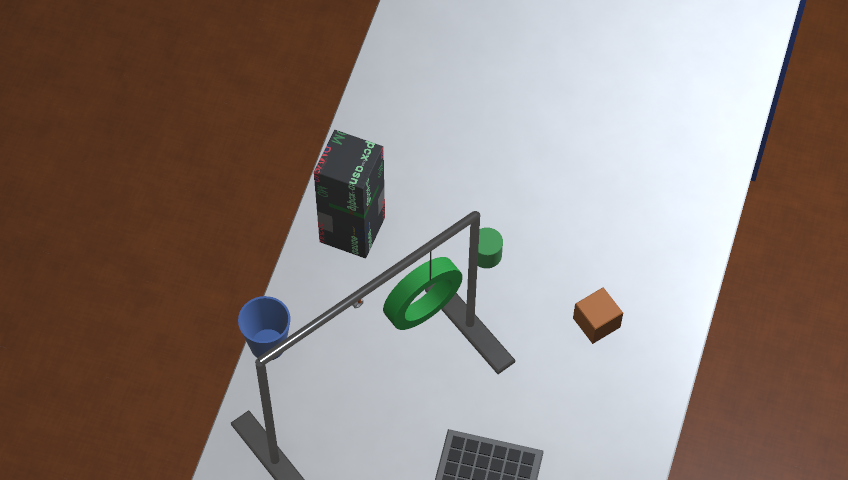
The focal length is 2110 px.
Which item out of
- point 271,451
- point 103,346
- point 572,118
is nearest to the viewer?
point 271,451

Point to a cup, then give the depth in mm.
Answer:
(264, 324), 2861 mm

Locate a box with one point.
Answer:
(350, 193)

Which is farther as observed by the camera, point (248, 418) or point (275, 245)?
point (275, 245)

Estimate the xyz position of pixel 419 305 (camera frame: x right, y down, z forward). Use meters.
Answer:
(-0.006, 0.085, 2.747)

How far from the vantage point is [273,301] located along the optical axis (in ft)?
9.234

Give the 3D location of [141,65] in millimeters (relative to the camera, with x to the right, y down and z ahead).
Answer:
(-540, -334, 4029)

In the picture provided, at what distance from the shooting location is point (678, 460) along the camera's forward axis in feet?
11.962

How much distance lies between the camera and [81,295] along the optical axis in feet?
12.448

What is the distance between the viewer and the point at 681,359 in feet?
9.371

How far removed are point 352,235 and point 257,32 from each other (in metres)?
1.268

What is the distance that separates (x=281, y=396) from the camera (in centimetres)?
282.8

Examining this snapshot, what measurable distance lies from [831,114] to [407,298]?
157.2 cm

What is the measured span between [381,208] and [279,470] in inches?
15.69

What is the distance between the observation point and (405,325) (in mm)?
2723

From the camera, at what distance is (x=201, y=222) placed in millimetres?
3867

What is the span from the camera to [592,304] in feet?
9.328

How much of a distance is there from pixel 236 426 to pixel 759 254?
1.371 metres

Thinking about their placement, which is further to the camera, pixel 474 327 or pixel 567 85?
pixel 567 85
